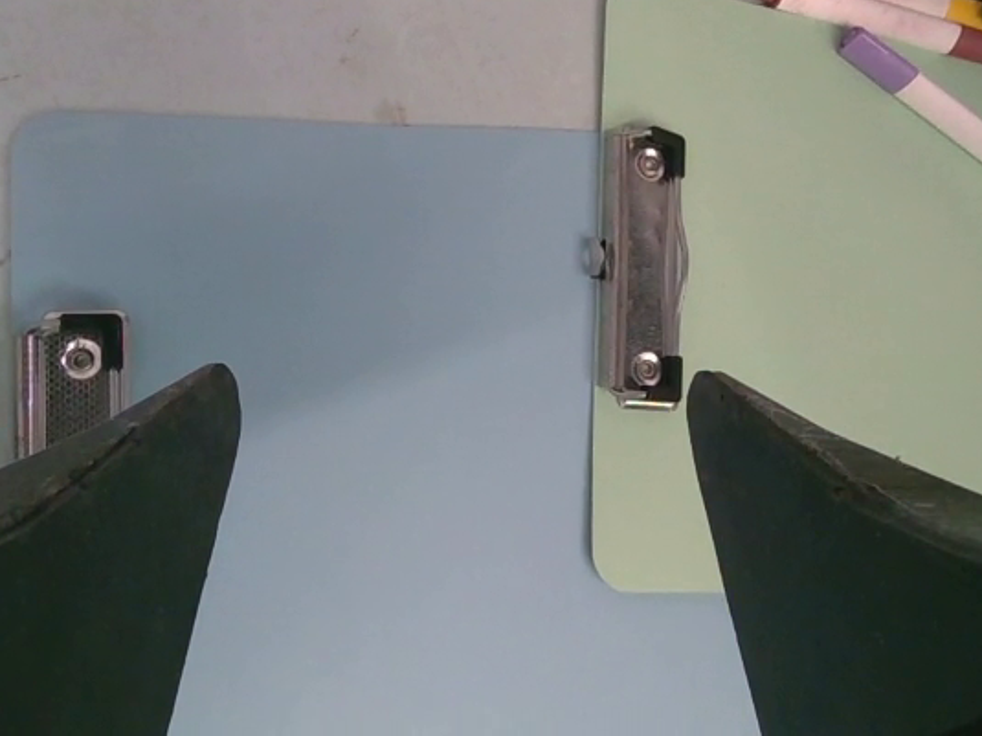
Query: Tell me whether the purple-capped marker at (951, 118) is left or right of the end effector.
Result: Right!
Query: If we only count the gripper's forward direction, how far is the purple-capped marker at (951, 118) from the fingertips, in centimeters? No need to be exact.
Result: About 18cm, forward only.
